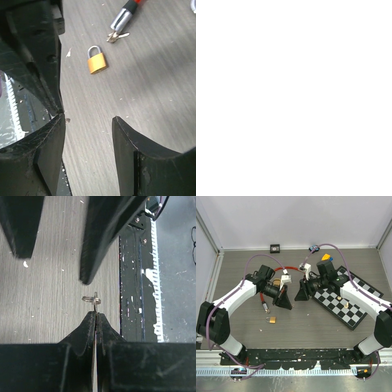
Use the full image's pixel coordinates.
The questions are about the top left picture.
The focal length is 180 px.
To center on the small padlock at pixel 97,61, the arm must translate right.
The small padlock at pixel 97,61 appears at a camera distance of thirty-five centimetres.
